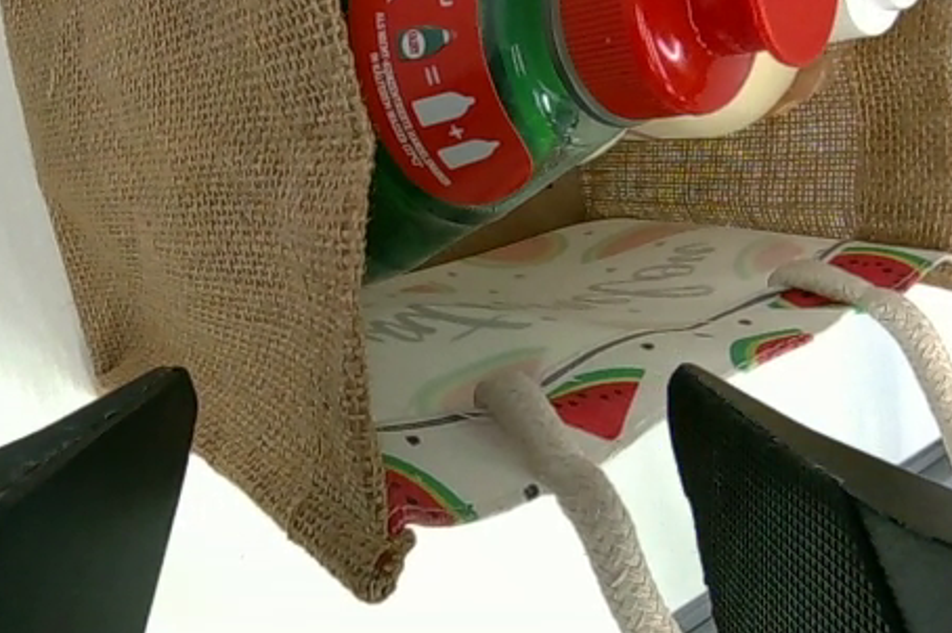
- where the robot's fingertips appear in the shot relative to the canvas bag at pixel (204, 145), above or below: Below.
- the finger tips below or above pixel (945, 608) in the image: Above.
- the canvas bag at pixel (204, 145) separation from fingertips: 62 mm.
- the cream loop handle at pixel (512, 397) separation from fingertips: 23 mm.
